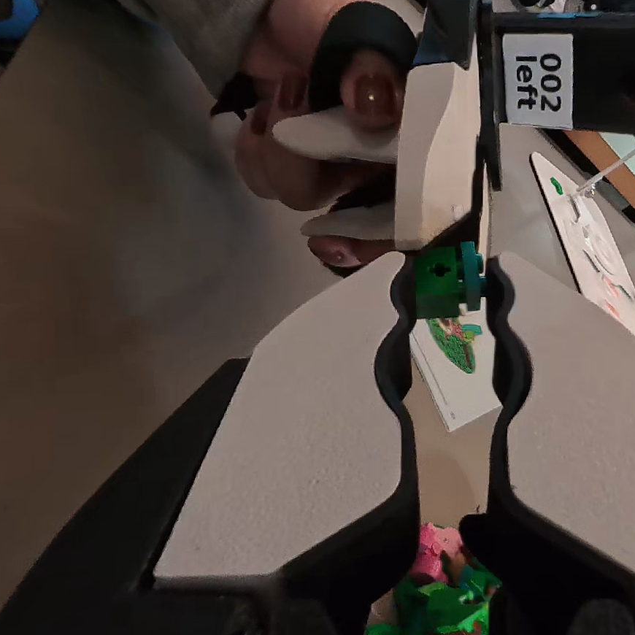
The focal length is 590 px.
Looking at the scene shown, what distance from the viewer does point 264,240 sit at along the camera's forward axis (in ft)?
0.885

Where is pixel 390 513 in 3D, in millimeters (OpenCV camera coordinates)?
(10, 24, 72)

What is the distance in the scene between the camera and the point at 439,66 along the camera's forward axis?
0.484 ft

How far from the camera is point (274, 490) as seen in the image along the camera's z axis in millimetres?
77

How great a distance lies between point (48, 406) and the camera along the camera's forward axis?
0.609 feet

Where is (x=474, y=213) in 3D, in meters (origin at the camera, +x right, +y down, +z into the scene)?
(0.046, -0.030, 0.163)

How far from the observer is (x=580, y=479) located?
70 millimetres

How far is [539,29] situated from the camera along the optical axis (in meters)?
0.217

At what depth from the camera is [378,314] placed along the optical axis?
10.5cm

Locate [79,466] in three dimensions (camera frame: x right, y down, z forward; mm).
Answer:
(-61, 40, 182)

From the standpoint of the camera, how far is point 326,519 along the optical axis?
2.85 inches

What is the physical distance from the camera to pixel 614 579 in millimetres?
59

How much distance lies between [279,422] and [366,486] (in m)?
0.017
